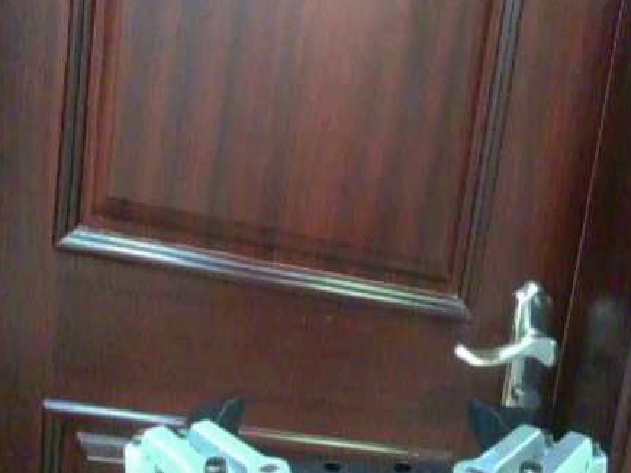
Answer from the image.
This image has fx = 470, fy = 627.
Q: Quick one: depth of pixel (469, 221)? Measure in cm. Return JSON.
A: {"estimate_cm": 51.2}
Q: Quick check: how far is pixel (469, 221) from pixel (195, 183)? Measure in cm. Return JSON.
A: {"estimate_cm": 29.4}
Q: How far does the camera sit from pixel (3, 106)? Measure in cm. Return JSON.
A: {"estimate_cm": 46.9}
